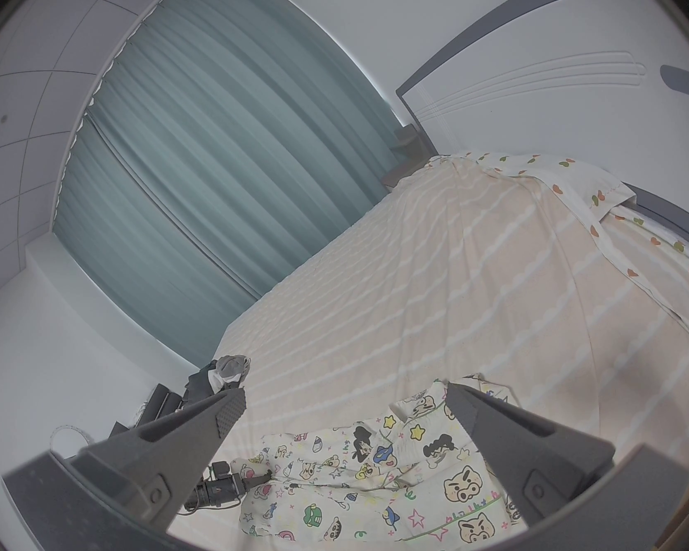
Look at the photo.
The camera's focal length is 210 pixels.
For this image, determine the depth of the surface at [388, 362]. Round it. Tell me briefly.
42 centimeters, roughly.
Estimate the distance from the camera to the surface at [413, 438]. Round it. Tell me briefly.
The surface at [413, 438] sits about 26 centimeters away.
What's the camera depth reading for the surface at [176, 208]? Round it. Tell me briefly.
138 centimeters.
